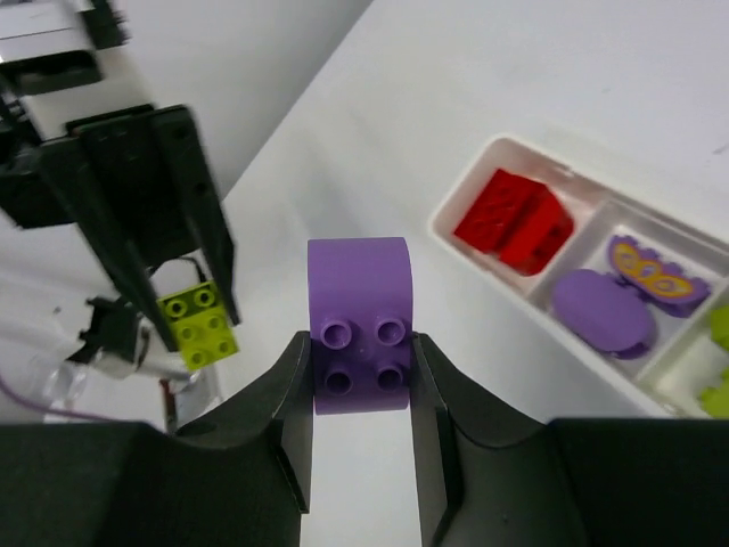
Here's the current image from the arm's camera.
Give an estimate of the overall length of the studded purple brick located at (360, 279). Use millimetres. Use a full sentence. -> The maximum extent of the studded purple brick located at (360, 279) is roughly 55 mm.
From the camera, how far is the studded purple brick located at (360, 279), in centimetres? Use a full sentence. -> The studded purple brick located at (360, 279) is at a depth of 13.5 cm.
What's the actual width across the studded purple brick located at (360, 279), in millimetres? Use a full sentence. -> The width across the studded purple brick located at (360, 279) works out to 31 mm.
